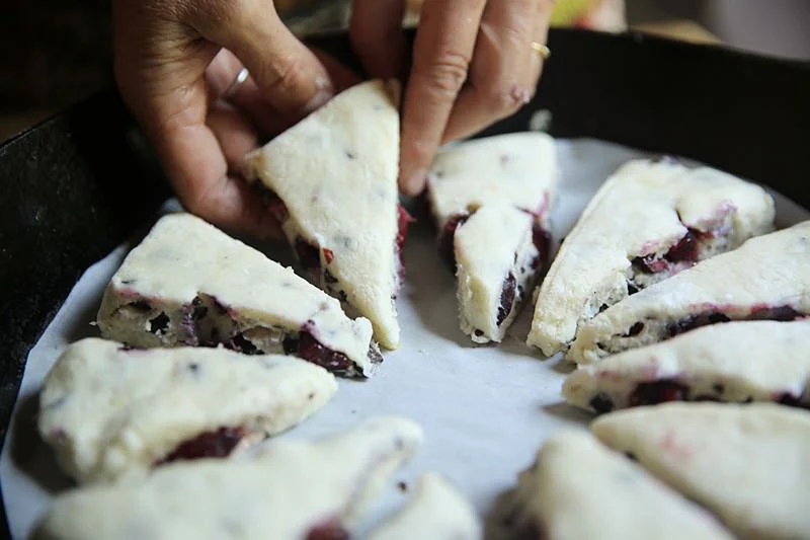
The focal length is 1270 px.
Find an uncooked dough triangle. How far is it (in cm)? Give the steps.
Position in the image: (342, 200)
Endpoints: (328, 102), (383, 345)
Size in pixels = sqrt((383 - 328)^2 + (345 - 102)^2) = 249 px
True size: about 9.2 cm
Depth = focal length * true size / size in pixels = 1270 * 9.2 / 249 = 46.9 cm
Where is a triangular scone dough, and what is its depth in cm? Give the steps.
Position in the image: (169, 404)
Endpoints: (37, 420), (335, 388)
Size in pixels = sqrt((335 - 37)^2 + (420 - 388)^2) = 300 px
True size: about 9.3 cm
Depth = focal length * true size / size in pixels = 1270 * 9.3 / 300 = 39.4 cm
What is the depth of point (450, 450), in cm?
39.9
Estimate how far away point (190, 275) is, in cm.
43.7
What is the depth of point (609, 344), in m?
0.432
